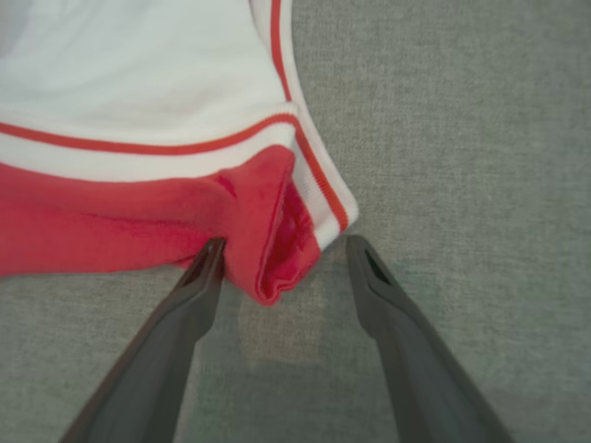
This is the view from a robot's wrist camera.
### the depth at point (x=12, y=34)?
5 in.

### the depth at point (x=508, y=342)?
4 in.

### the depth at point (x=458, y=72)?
4 in.

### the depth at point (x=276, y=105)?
4 in.

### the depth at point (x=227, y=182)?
4 in.

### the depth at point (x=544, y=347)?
4 in.

